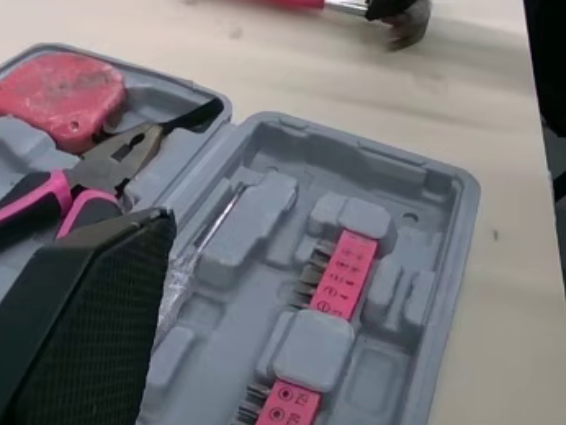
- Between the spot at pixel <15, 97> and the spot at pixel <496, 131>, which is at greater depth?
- the spot at pixel <496, 131>
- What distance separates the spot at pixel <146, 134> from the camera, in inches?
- 12.3 in
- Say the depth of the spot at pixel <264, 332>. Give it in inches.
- 9.5 in
